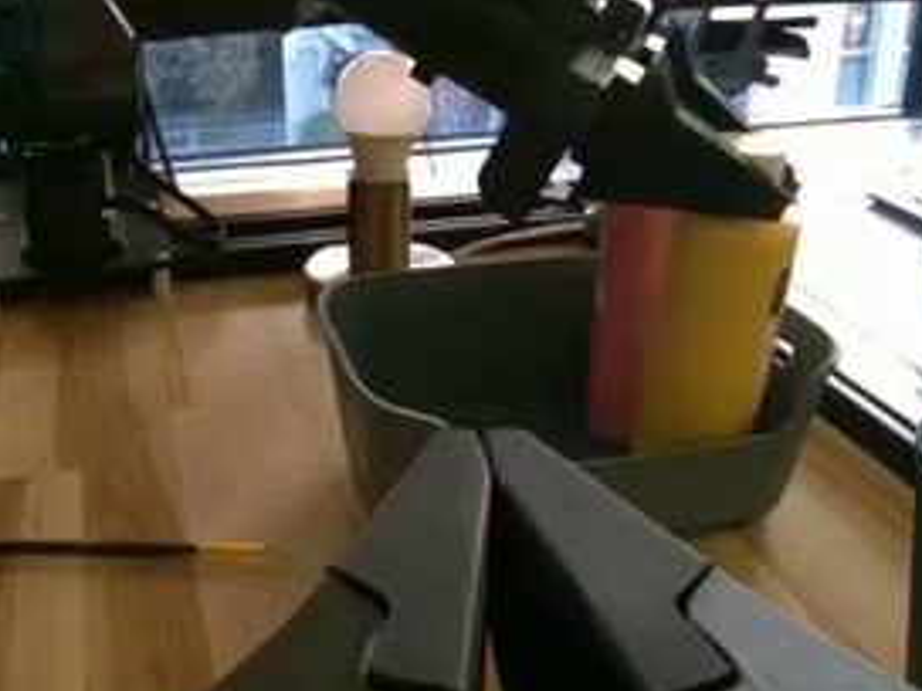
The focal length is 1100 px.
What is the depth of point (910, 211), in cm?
330.9
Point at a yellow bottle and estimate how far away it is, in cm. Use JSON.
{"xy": [720, 323], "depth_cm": 43.0}
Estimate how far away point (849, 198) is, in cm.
345.8
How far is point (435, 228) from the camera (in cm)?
77.0
